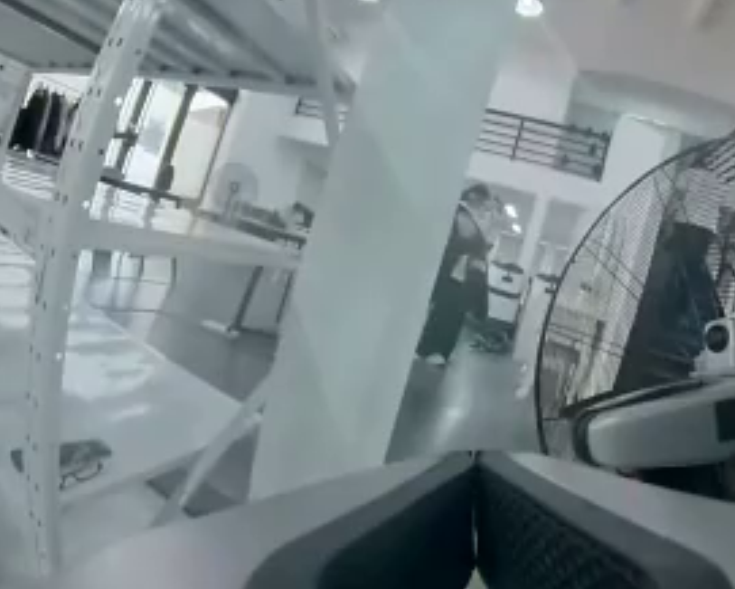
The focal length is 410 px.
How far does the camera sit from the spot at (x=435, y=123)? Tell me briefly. 28.9 inches from the camera.
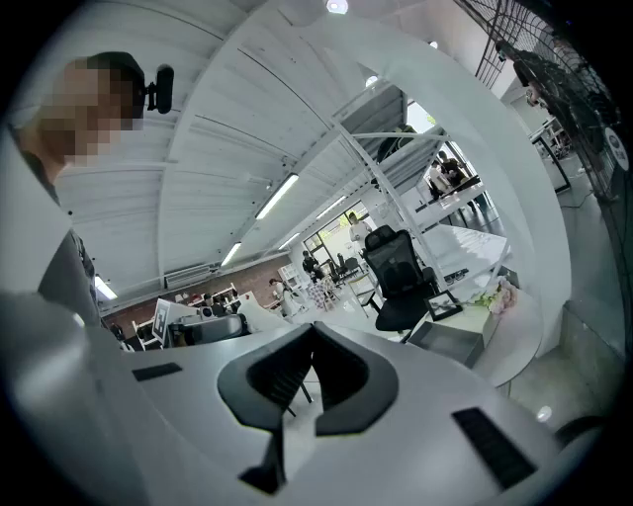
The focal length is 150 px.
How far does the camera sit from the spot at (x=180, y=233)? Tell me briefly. 94.5 inches from the camera.
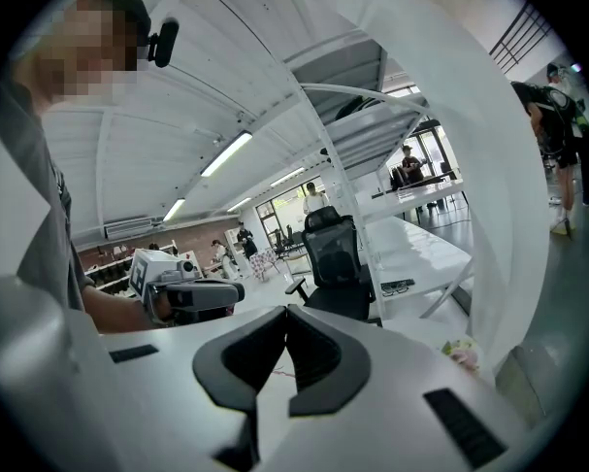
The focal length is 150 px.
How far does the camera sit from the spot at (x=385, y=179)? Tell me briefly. 167.0 inches from the camera.
